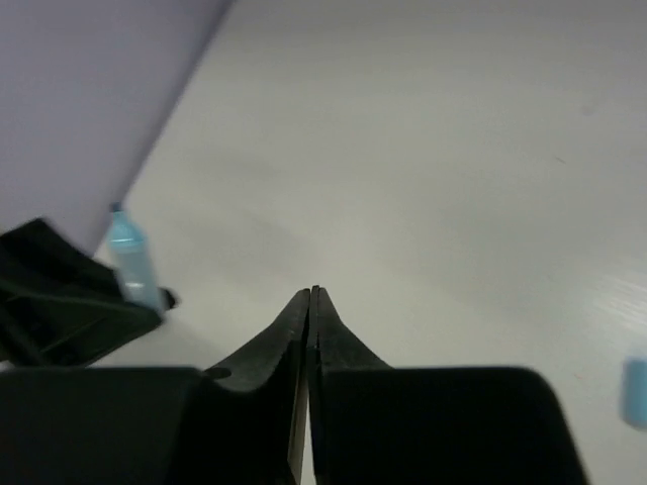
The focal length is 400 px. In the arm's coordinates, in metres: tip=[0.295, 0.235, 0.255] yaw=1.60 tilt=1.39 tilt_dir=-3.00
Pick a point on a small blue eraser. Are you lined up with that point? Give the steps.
Small blue eraser: at (632, 408)
Where the gripper would land if lowered straight down: (468, 379)
Gap right in the picture ≈ 0.102 m
Gap up in the picture ≈ -0.029 m
Picture right, in the arm's axes = (cos(yaw), sin(yaw)) = (cos(1.60), sin(1.60)) = (-0.029, 1.000)
Picture up, in the arm's axes = (-sin(yaw), cos(yaw)) = (-1.000, -0.029)
Move = gap right × picture right + gap up × picture up = 0.102 × (-0.029, 1.000) + (-0.029) × (-1.000, -0.029) = (0.026, 0.103) m
New position = tip + move = (0.295, 0.235) + (0.026, 0.103) = (0.321, 0.338) m
Length of the move = √(0.026² + 0.103²) = 0.106 m
Lined up (within 0.02 m)? 0.106 ≥ 0.02, so no
